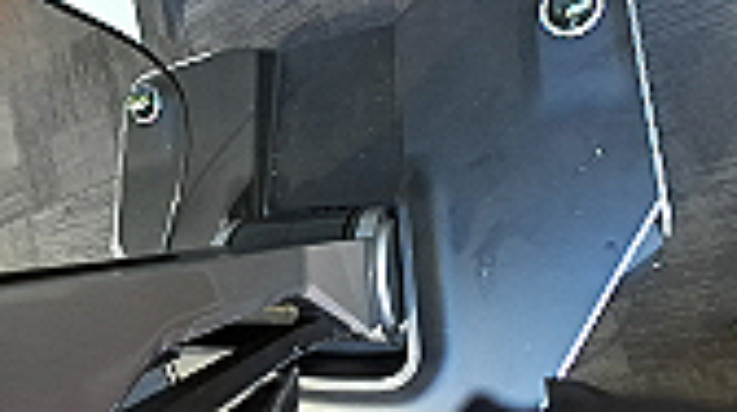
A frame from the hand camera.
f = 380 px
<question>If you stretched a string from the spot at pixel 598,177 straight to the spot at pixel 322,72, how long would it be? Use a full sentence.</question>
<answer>distance from the spot at pixel 598,177 to the spot at pixel 322,72 is roughly 13.8 inches</answer>
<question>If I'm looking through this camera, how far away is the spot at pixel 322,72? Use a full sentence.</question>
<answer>The depth of the spot at pixel 322,72 is 20.3 inches.</answer>
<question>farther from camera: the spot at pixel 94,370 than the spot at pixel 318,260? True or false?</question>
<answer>False</answer>
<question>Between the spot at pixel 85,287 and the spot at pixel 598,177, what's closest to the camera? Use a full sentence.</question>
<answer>For the spot at pixel 85,287 versus the spot at pixel 598,177, closer to the camera is the spot at pixel 85,287.</answer>
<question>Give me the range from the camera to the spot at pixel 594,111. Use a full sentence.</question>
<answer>In this image, the depth of the spot at pixel 594,111 is roughly 14.3 inches.</answer>
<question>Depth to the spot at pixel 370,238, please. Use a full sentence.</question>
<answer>Seen from the camera, the spot at pixel 370,238 lies at a depth of 12.8 inches.</answer>
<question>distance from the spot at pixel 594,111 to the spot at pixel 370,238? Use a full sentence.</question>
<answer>The Euclidean distance from the spot at pixel 594,111 to the spot at pixel 370,238 measures 9.8 inches.</answer>
